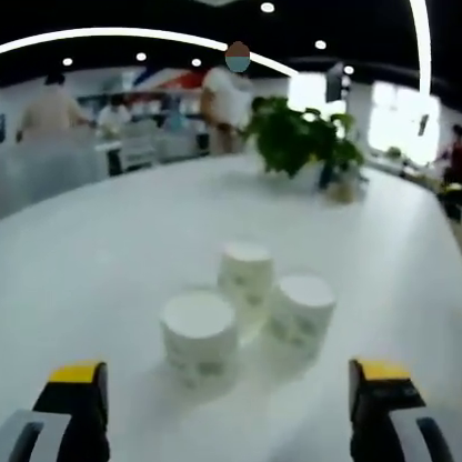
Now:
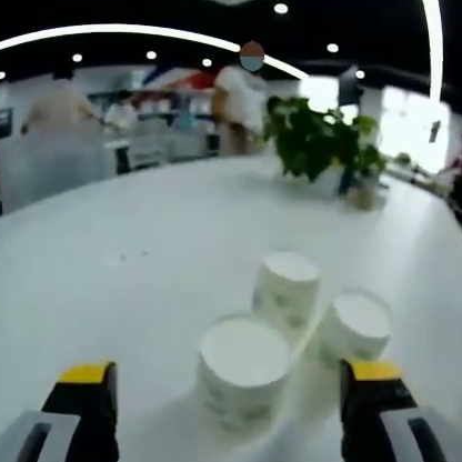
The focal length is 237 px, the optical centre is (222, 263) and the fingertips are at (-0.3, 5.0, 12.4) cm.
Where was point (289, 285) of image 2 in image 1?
[244, 266]
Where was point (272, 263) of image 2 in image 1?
[231, 249]
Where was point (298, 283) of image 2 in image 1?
[251, 264]
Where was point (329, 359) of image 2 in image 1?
[281, 333]
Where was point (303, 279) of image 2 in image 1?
[255, 259]
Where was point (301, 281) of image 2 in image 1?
[253, 261]
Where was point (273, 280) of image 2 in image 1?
[232, 263]
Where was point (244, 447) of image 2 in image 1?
[207, 405]
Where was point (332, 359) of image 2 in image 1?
[283, 333]
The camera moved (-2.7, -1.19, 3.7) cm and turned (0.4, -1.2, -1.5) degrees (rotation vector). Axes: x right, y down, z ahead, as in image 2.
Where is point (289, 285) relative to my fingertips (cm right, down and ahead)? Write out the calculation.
In image 1: (244, 266)
Lens distortion: small
Corrected for the turn = (244, 266) rotated by (-0.4, 1.2, 1.5) degrees = (249, 268)
Parallax in x = 249 - 289 = -40 px
Pixels from centre = 249 - 222 = 27 px
Depth = (focal length * move right - pixels from centre * move ahead) / parallax = (237 * (-2.7) - 27 * 3.7) / (-40) = (-639.9 - 99.9) / (-40) = -739.8 / (-40) = 18.5 cm
Right of the camera ≈ 5.4 cm
Down from the camera ≈ 1.8 cm
Offset = (right, down, depth) - fingertips = (5.4, 1.8, 18.5) - (-0.3, 5.0, 12.4) = (5.7, -3.2, 6.1) cm
Between the fingers? no
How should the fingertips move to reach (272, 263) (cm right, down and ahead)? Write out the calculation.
In image 1: (231, 249)
Lens distortion: small
Corrected for the turn = (231, 249) rotated by (-0.4, 1.2, 1.5) degrees = (236, 251)
Parallax in x = 236 - 272 = -36 px
Pixels from centre = 236 - 222 = 14 px
Depth = (focal length * move right - pixels from centre * move ahead) / parallax = (237 * (-2.7) - 14 * 3.7) / (-36) = (-639.9 - 51.8) / (-36) = -691.7 / (-36) = 19.2 cm
Right of the camera = (x - centre x) * depth / focal length = (272 - 222) * 19.2 / 237 = 4.1 cm
Down from the camera = (y - centre y) * depth / focal length = (263 - 263) * 19.2 / 237 = 0.0 cm
Offset = (right, down, depth) - fingertips = (4.1, 0.0, 19.2) - (-0.3, 5.0, 12.4) = (4.4, -5.0, 6.8) cm
Between the fingers? no
